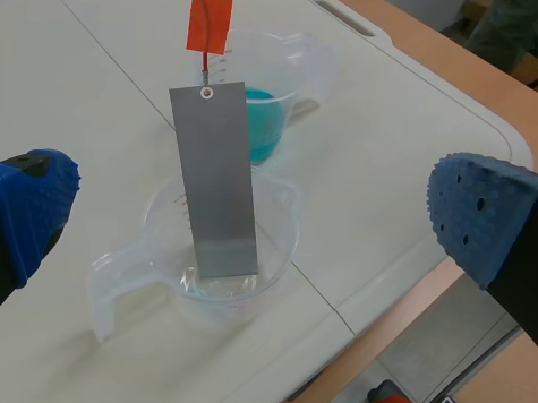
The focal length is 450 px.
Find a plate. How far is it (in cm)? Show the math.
Location: (211, 178)
Endpoints: (184, 185), (250, 177)
Apparent size = sqrt((250 - 184)**2 + (185 - 177)**2) = 66 px
Real size ~ 4.4 cm
Depth = focal length * real size / apparent size = 450 * 4.4 / 66 = 30.0 cm
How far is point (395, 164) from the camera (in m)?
0.403
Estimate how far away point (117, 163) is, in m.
0.395
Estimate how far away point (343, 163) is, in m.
0.402
